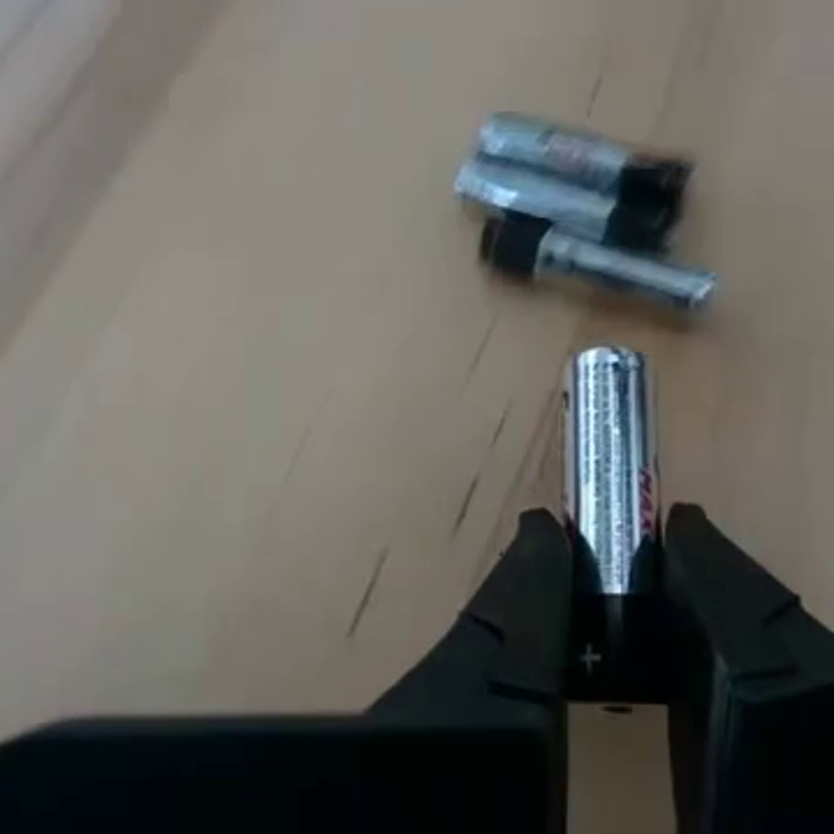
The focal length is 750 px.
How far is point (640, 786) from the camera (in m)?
0.108
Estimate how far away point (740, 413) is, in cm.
12.9
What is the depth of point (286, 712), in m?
0.117
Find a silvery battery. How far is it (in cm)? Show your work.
Position in the image: (608, 374)
Edges: (566, 470), (656, 470)
Apparent size = 656 - 566 = 90 px
Actual size ~ 1.3 cm
Distance from the camera = focal length * actual size / apparent size = 750 * 1.3 / 90 = 10.8 cm
